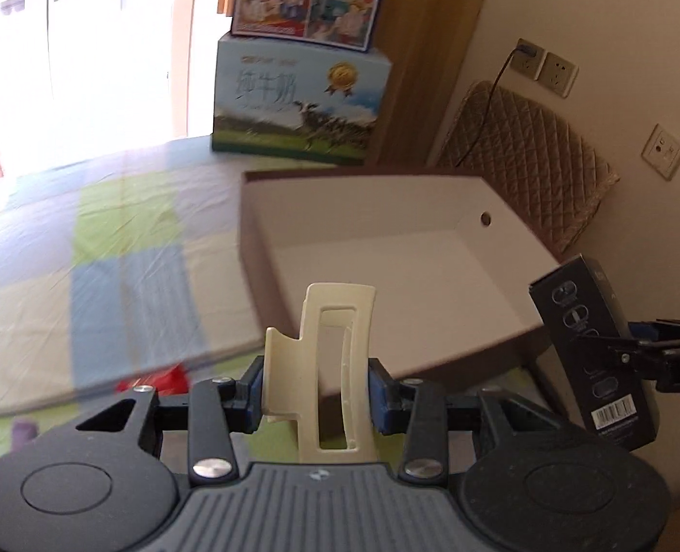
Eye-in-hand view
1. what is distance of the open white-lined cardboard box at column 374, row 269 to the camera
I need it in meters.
0.465 m
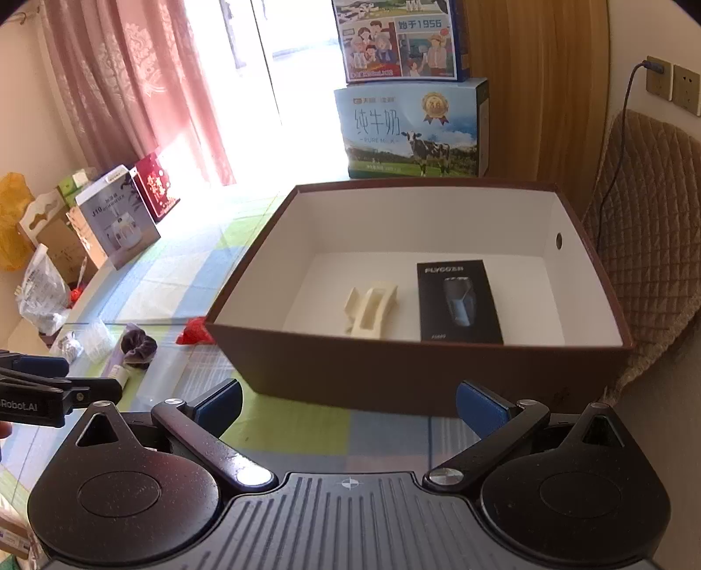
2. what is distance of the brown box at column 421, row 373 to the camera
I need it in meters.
0.237 m
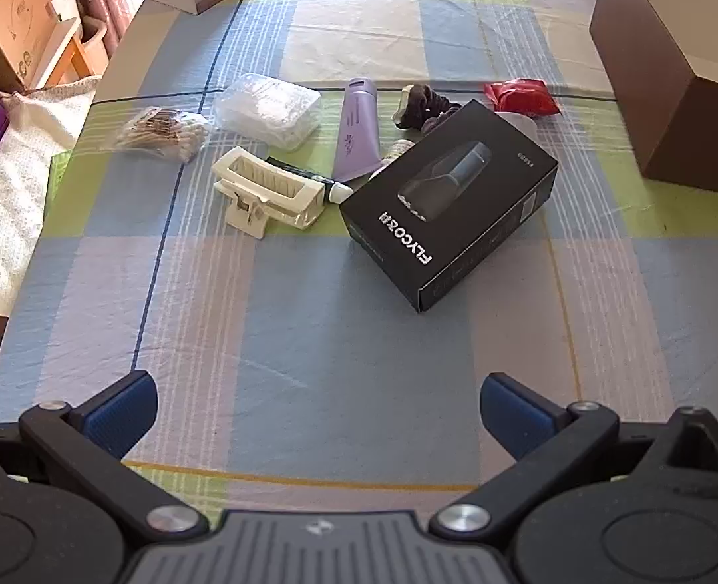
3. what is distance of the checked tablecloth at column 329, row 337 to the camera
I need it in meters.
0.321 m
